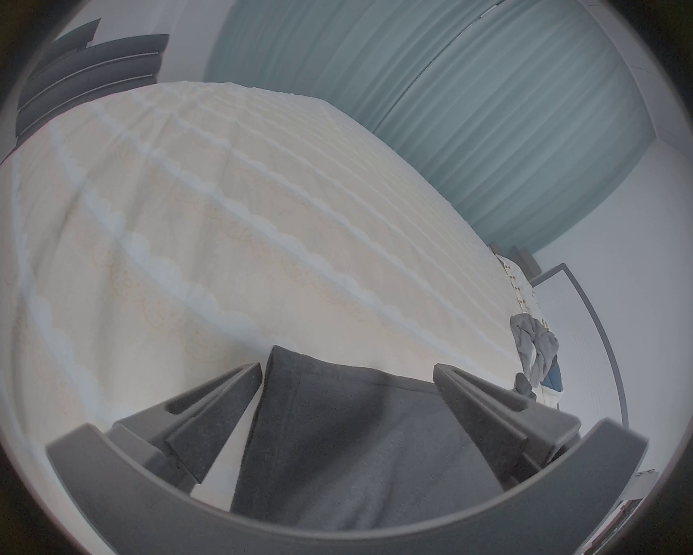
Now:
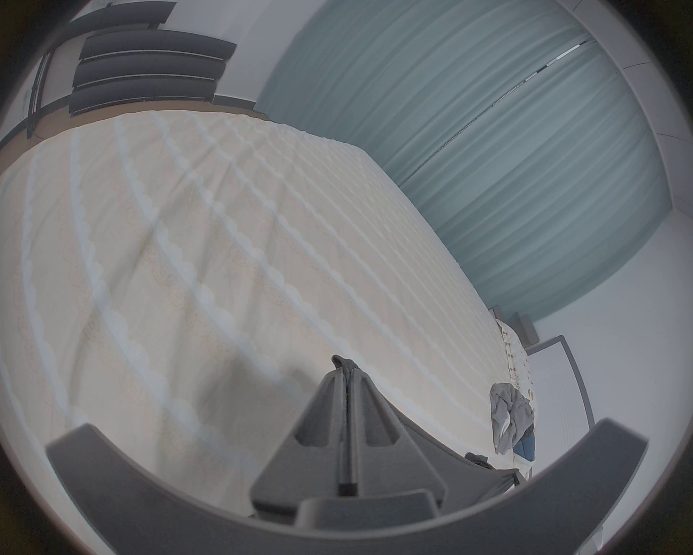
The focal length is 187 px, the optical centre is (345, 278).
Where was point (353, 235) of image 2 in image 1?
[331, 166]
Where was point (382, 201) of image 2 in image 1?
[357, 141]
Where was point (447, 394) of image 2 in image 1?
[477, 330]
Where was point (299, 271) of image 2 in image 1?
[268, 200]
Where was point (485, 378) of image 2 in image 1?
[503, 311]
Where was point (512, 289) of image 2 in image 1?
[507, 223]
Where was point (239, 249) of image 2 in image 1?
[183, 186]
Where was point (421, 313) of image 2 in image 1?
[429, 245]
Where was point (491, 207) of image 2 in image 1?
[472, 140]
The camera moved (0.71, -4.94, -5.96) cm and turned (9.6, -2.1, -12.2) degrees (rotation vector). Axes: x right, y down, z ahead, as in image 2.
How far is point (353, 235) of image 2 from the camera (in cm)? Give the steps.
In image 1: (331, 166)
Lens distortion: too large to triangulate
Estimated depth: about 36.6 cm
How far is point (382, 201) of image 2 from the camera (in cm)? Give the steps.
In image 1: (357, 141)
Lens distortion: too large to triangulate
Estimated depth: about 63.5 cm
